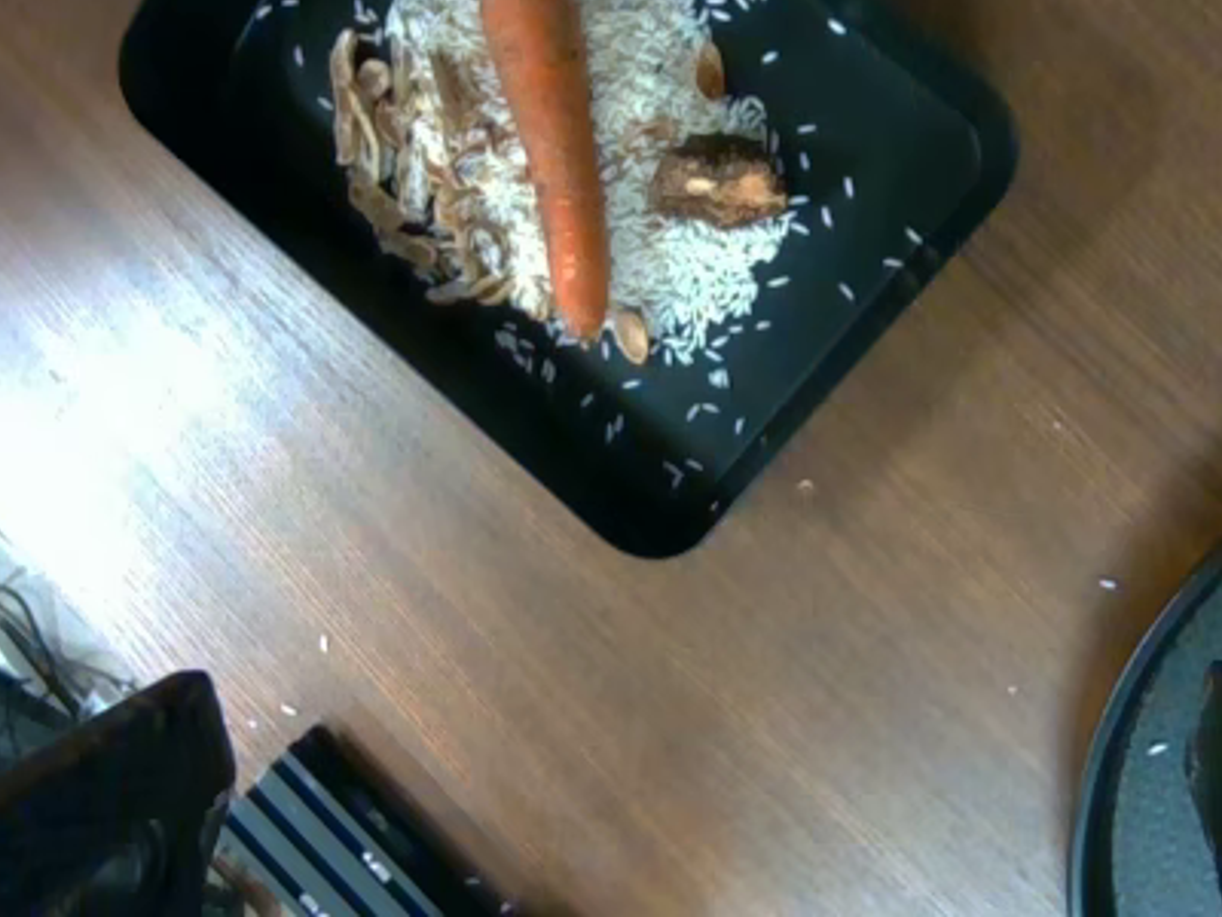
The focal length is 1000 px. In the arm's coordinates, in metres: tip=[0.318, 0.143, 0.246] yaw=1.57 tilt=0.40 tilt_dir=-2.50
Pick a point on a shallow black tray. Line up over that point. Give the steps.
Shallow black tray: pixel (248, 1)
Spot straight below the gripper: (898, 369)
Error right in the picture ≈ -0.245 m
Error up in the picture ≈ 0.131 m
Picture right, in the arm's axes = (cos(yaw), sin(yaw)) = (cos(1.57), sin(1.57)) = (0.001, 1.000)
Picture up, in the arm's axes = (-sin(yaw), cos(yaw)) = (-1.000, 0.001)
Move = error right × picture right + error up × picture up = -0.245 × (0.001, 1.000) + 0.131 × (-1.000, 0.001) = (-0.131, -0.245) m
New position = tip + move = (0.318, 0.143) + (-0.131, -0.245) = (0.187, -0.102) m
Length of the move = √((-0.131)² + (-0.245)²) = 0.278 m
Lined up before moving (within 0.02 m)? 0.278 ≥ 0.02, so no
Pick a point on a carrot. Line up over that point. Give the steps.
Carrot: pixel (526, 10)
Spot straight below the gripper: (898, 369)
Error right in the picture ≈ -0.119 m
Error up in the picture ≈ 0.116 m
Picture right, in the arm's axes = (cos(yaw), sin(yaw)) = (cos(1.57), sin(1.57)) = (0.001, 1.000)
Picture up, in the arm's axes = (-sin(yaw), cos(yaw)) = (-1.000, 0.001)
Move = error right × picture right + error up × picture up = -0.119 × (0.001, 1.000) + 0.116 × (-1.000, 0.001) = (-0.116, -0.119) m
New position = tip + move = (0.318, 0.143) + (-0.116, -0.119) = (0.202, 0.024) m
Length of the move = √((-0.116)² + (-0.119)²) = 0.166 m
Lined up before moving (within 0.02 m)? 0.166 ≥ 0.02, so no
